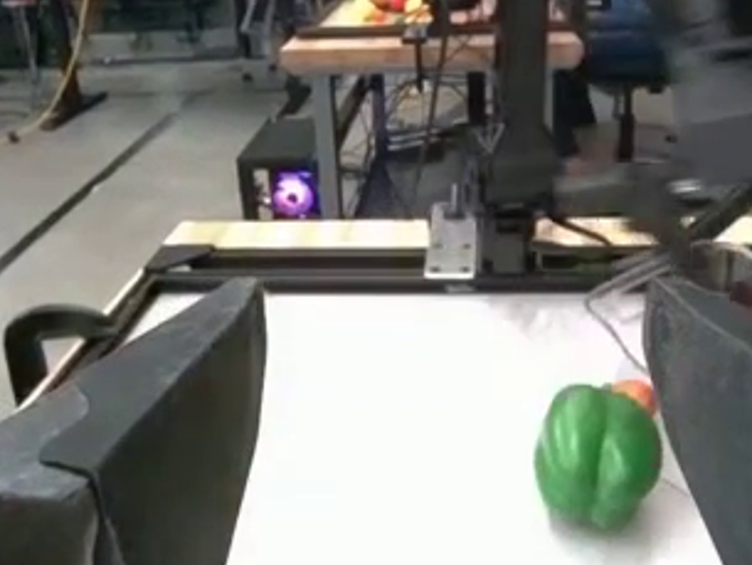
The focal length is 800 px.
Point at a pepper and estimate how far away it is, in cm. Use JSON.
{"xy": [602, 452], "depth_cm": 49.4}
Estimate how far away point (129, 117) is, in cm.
435.6
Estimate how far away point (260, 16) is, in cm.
473.4
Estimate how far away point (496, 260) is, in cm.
81.3
